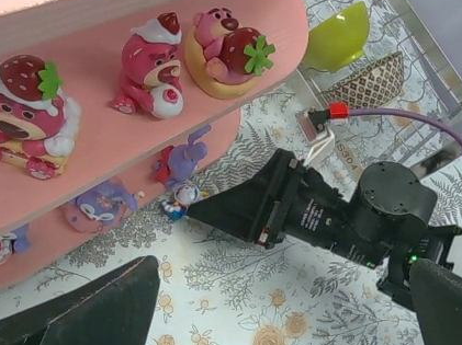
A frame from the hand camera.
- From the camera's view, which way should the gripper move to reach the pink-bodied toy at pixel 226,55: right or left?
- left
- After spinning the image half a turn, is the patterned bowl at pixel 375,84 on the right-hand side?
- no
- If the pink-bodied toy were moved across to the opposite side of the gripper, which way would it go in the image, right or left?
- right
